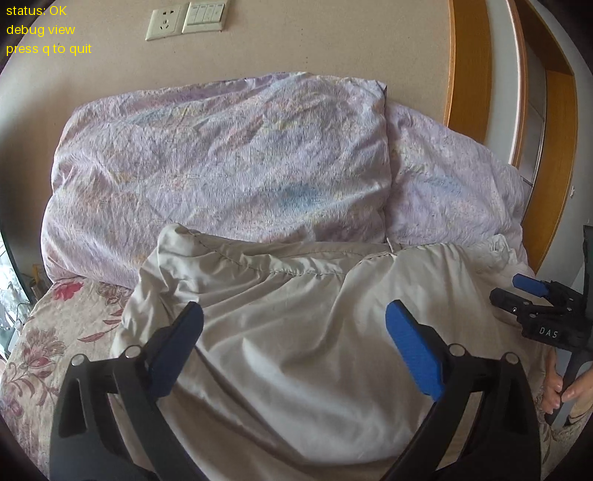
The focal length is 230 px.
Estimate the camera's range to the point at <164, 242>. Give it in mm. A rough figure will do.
168 millimeters
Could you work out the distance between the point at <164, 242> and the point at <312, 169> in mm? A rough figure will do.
198 millimeters
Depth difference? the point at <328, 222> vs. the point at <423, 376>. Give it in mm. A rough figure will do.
217 millimeters
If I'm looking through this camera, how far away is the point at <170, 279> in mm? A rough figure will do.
164 millimeters
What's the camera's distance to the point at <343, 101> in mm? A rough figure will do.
306 millimeters
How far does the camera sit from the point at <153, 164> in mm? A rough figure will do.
263 millimeters
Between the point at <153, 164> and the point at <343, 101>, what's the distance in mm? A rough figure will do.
302 millimeters
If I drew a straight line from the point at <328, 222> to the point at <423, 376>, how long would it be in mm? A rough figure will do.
230 millimeters
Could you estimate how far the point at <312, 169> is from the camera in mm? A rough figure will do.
282 millimeters
